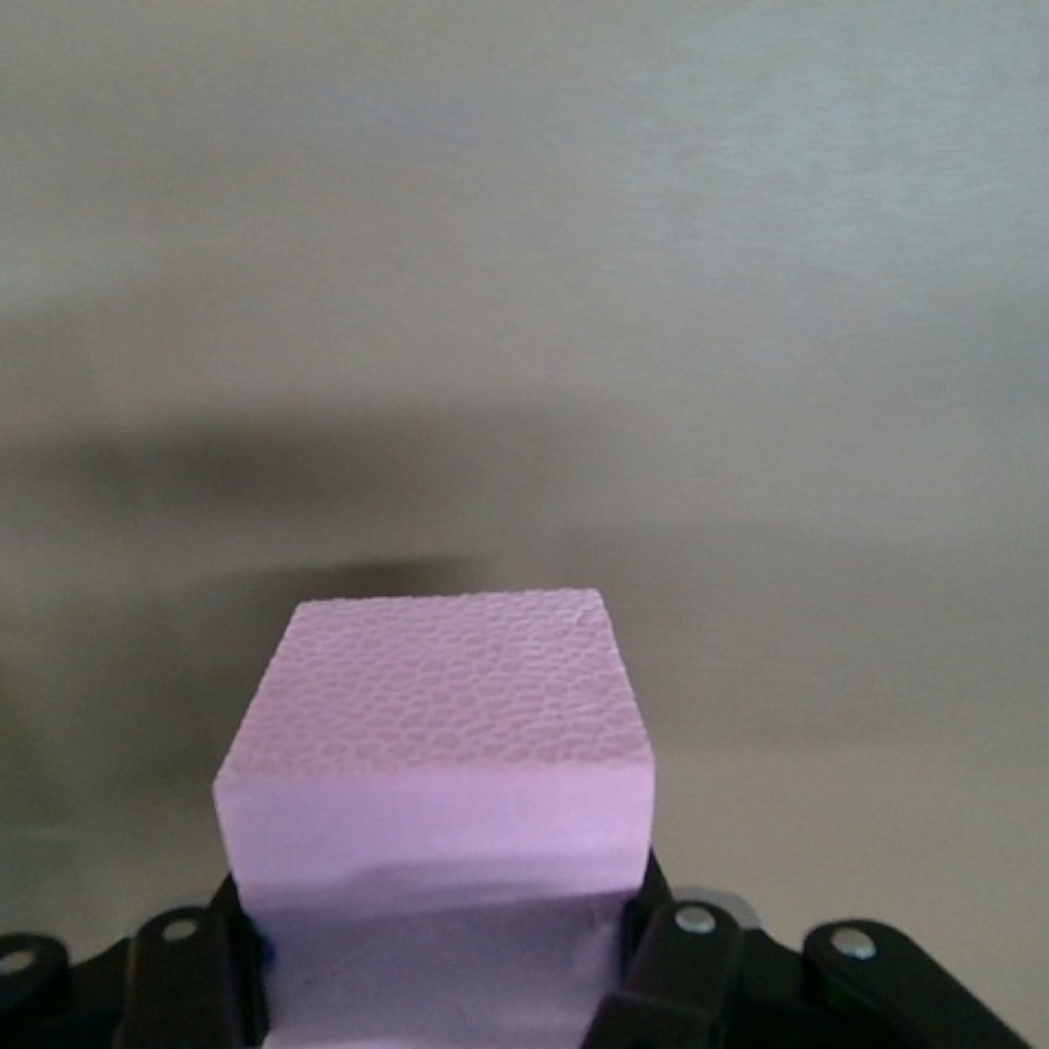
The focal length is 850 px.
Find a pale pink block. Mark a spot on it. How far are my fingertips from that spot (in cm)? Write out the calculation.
Where the fingertips would meet: pixel (454, 835), depth ~ 16.4 cm
Pale pink block: pixel (433, 792), depth ~ 11.4 cm
Ahead = object depth - fingertip depth = 11.4 - 16.4 = -5.0 cm
Right of the fingertips ~ 0.1 cm
Down from the fingertips ~ -2.4 cm
Distance = sqrt(ahead**2 + right**2 + down**2) = sqrt((-5.0)**2 + 0.1**2 + (-2.4)**2) = 5.5 cm
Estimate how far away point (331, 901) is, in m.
0.119
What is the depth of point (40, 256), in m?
0.239
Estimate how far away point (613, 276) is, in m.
0.233
